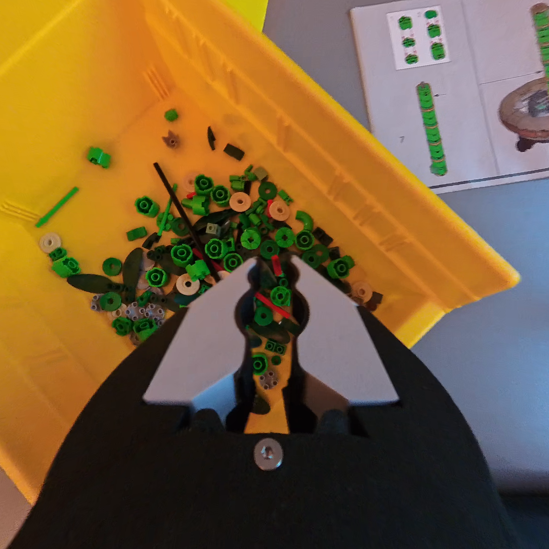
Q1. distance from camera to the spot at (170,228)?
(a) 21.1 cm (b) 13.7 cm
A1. (a)

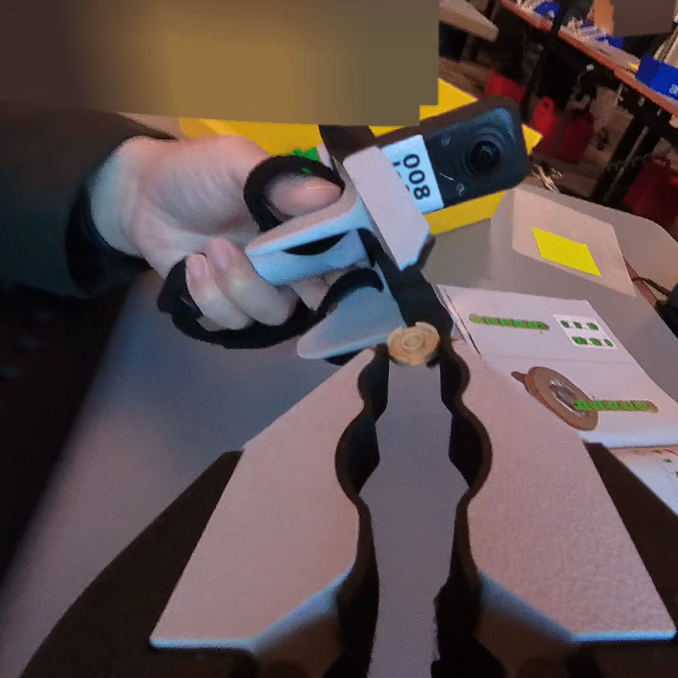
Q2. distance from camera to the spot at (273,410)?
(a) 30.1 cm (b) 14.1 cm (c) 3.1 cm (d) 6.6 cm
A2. (a)

